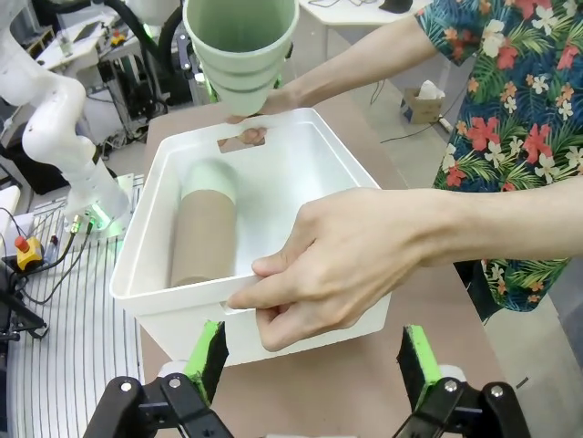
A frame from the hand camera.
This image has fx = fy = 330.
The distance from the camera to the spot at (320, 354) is 50.8 cm.
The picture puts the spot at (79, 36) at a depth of 185.8 cm.
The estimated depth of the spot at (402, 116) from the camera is 236.8 cm.
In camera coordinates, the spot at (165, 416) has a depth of 8.6 cm.
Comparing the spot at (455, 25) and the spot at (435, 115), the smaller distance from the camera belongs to the spot at (455, 25).
